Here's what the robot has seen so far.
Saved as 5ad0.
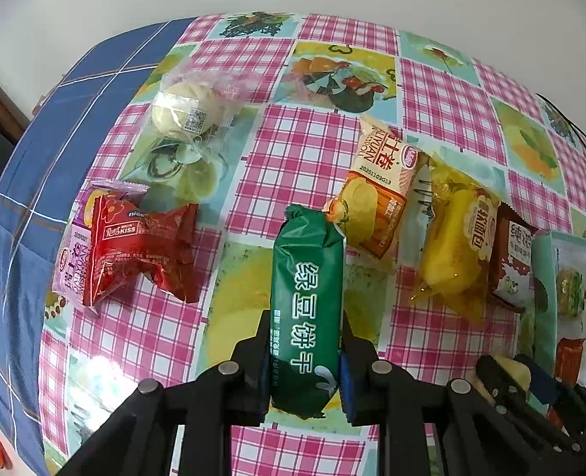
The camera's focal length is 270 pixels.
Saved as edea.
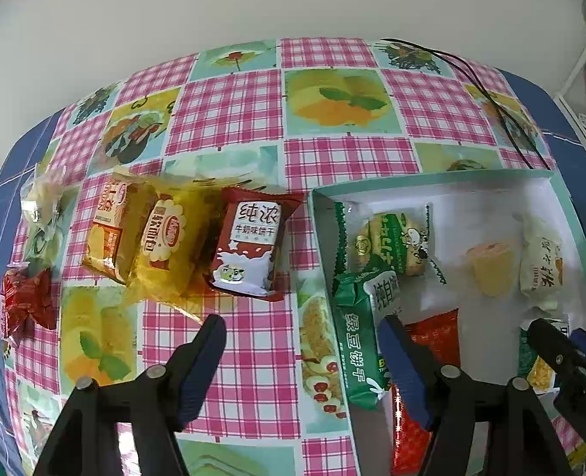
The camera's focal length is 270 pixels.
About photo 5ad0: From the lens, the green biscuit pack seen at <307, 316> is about 8.4 cm away.
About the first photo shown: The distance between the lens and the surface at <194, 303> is 16.5 cm.
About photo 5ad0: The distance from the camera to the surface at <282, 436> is 13.5 cm.
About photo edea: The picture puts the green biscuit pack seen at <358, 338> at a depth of 13.1 cm.
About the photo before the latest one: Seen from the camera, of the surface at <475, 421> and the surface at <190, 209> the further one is the surface at <190, 209>.
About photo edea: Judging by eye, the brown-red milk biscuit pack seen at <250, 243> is 17.5 cm from the camera.
